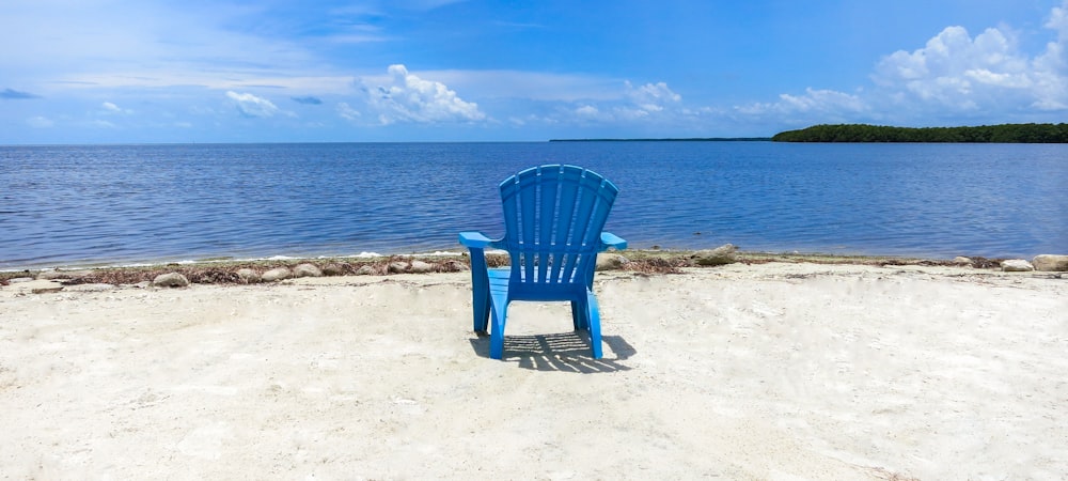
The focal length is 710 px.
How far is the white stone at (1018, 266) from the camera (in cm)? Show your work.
Edge pixels: (1000, 266), (1033, 266)
Actual span ~ 40.3 cm
Span in pixels = 1033 - 1000 = 33 px
Depth = focal length * actual span / span in pixels = 710 * 40.3 / 33 = 867.1 cm
